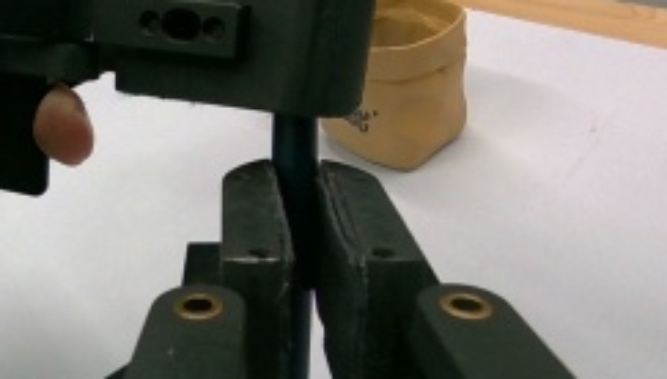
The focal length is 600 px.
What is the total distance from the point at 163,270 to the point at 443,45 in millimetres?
180

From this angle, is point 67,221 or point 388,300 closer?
point 388,300

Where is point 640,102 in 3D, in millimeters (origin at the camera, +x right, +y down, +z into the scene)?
(169, -49, 361)

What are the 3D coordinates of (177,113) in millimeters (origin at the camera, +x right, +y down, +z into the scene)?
(-116, -56, 429)

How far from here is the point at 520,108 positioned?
373mm

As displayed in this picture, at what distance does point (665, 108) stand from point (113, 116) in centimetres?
35.8

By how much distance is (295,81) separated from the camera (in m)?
0.076

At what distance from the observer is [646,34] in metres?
0.459

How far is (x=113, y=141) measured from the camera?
1.346ft

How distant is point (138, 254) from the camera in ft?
1.024

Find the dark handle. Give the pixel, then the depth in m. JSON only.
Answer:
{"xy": [295, 168], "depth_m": 0.087}

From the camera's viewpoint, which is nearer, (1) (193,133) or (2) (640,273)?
(2) (640,273)

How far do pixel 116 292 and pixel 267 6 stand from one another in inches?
9.83

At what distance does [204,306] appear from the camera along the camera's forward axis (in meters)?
0.065

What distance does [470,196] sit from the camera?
1.039 ft

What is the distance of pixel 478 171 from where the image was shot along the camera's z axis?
0.332m

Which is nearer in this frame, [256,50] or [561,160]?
[256,50]

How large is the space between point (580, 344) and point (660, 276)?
0.050 meters
